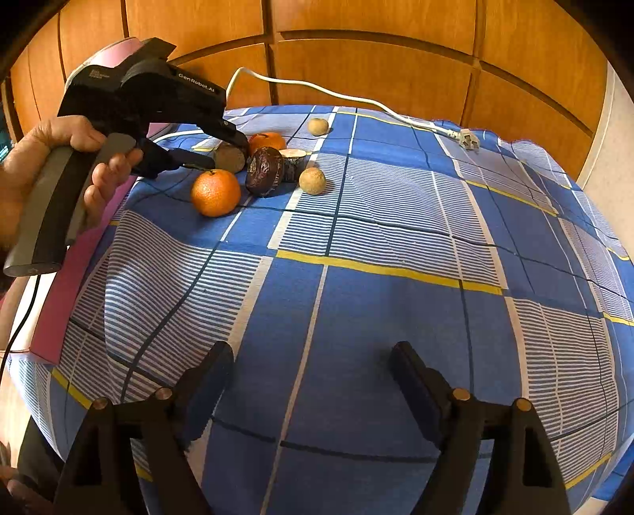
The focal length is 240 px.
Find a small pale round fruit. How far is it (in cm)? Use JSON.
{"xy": [311, 179], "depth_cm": 18.4}
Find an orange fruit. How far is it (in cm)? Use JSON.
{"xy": [216, 188], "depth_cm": 16.3}
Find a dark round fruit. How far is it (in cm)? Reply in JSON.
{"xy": [265, 174], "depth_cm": 17.7}
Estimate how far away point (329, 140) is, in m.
0.264
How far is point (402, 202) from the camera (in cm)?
19.1
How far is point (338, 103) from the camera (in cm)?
36.0
